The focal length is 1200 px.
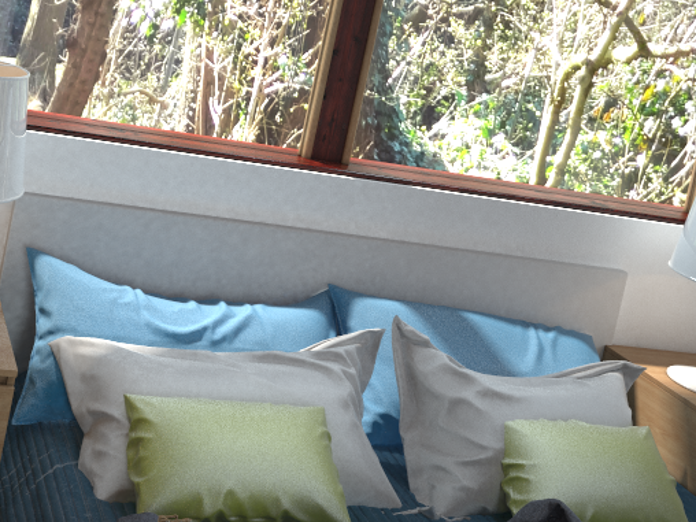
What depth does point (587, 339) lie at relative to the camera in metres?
3.71

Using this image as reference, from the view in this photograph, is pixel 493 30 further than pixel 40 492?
Yes

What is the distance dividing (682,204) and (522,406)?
127 cm

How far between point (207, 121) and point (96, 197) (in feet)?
1.33

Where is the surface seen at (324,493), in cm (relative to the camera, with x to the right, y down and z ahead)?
(-6, 48, 266)

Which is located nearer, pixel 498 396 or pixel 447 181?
pixel 498 396

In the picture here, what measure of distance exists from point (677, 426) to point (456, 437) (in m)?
0.82

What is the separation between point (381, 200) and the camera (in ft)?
11.4

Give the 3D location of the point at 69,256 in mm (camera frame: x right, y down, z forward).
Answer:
(-732, -7, 3148)

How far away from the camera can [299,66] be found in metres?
3.41

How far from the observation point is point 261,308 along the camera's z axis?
322cm

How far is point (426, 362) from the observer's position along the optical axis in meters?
3.11

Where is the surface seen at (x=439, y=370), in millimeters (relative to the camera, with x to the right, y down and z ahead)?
(220, 261, 3088)

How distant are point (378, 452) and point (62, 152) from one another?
1.11 metres

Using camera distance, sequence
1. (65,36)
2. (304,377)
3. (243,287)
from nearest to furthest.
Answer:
(304,377) < (65,36) < (243,287)

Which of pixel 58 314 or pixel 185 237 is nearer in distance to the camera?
pixel 58 314

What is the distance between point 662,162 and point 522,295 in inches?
27.3

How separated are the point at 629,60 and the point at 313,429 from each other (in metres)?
1.73

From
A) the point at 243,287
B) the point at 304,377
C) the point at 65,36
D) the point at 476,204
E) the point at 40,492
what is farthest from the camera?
the point at 476,204

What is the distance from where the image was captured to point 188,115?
3.33 meters

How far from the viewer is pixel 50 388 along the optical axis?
2.86 metres

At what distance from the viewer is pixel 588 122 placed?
381cm

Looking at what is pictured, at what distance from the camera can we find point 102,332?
2.92 m
